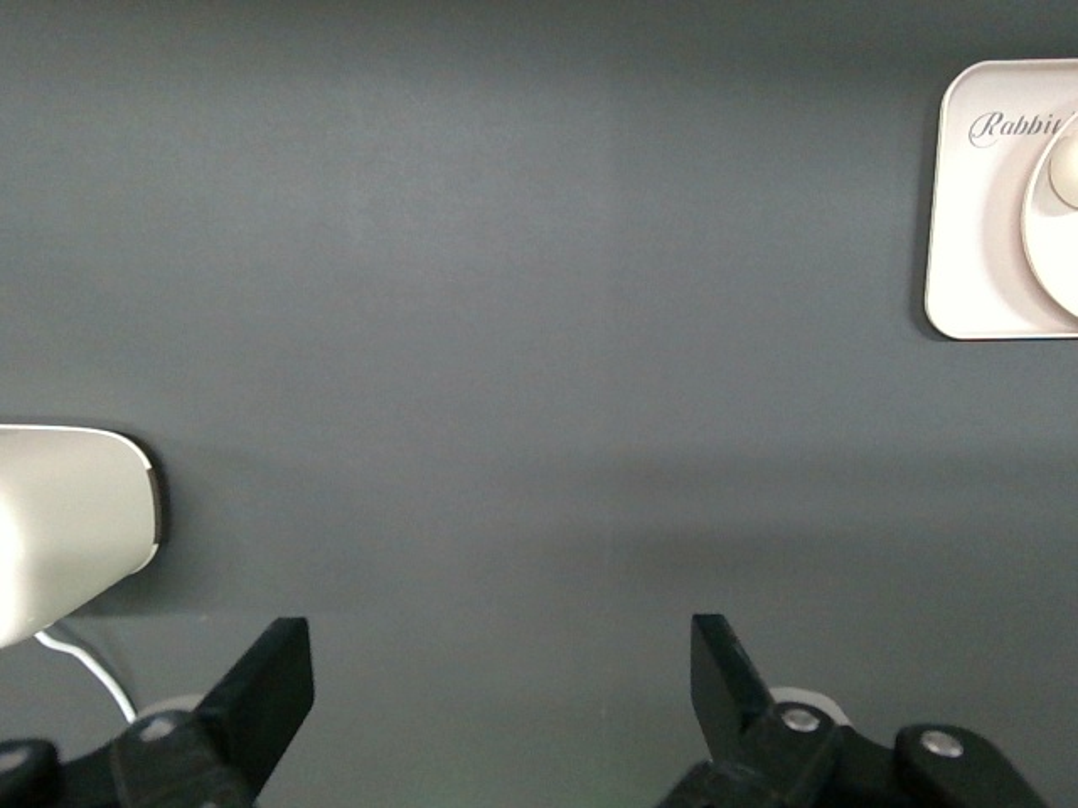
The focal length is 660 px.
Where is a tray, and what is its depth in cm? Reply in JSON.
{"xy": [969, 251], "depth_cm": 54.6}
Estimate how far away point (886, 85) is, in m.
0.53
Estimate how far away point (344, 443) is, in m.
0.58
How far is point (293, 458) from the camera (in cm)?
58.1
